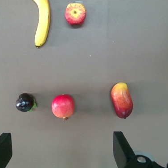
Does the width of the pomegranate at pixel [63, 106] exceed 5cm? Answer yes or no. Yes.
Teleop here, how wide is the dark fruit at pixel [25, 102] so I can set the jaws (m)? 0.066m.
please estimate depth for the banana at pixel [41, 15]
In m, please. 0.543m.
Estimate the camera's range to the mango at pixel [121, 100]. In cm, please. 55.6cm.
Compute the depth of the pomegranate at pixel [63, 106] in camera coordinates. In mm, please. 554mm.
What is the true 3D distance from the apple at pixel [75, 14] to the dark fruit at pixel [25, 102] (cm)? 32.5cm.
